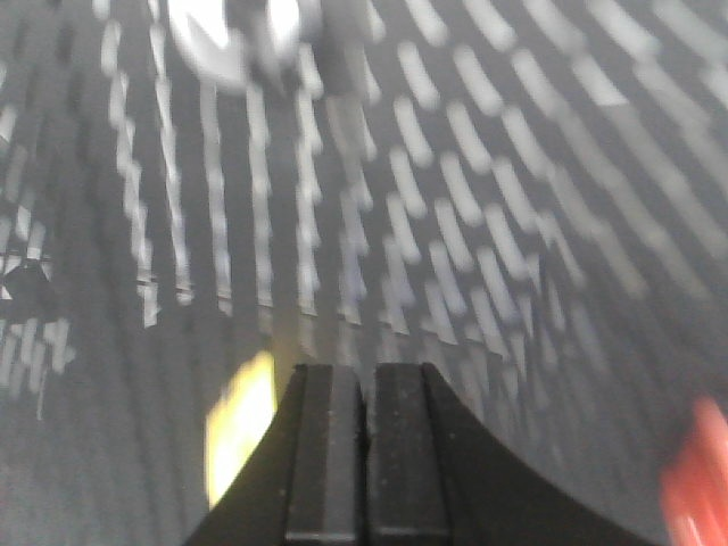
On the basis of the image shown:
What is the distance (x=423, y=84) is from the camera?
180 millimetres

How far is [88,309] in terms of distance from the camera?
0.831 feet

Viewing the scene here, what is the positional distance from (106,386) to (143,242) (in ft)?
0.285

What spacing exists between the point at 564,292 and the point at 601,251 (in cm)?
1.9

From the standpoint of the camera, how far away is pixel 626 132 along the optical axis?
173mm

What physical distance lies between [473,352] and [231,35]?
5.52 inches

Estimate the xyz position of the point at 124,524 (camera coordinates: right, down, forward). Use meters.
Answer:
(-0.135, 0.152, 0.321)

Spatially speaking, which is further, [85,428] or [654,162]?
[85,428]

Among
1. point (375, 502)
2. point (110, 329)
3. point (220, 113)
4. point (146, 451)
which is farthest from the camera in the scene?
point (146, 451)

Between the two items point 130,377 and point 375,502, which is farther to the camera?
point 130,377

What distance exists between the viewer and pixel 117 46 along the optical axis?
0.197 metres

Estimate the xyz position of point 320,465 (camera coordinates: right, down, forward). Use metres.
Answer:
(-0.006, 0.030, 0.080)

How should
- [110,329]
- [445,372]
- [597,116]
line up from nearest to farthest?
[597,116] < [445,372] < [110,329]

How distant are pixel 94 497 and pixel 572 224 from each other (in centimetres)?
29.3

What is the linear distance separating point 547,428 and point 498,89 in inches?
5.30

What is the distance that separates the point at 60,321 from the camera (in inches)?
10.25

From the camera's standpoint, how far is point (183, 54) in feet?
0.637

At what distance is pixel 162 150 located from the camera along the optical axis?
0.210 metres

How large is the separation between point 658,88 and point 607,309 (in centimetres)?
7.5

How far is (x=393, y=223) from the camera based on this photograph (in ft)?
0.660

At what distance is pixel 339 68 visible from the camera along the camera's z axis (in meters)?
0.184

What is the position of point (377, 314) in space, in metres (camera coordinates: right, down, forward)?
(0.005, 0.023, 0.219)

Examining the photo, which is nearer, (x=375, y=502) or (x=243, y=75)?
(x=375, y=502)
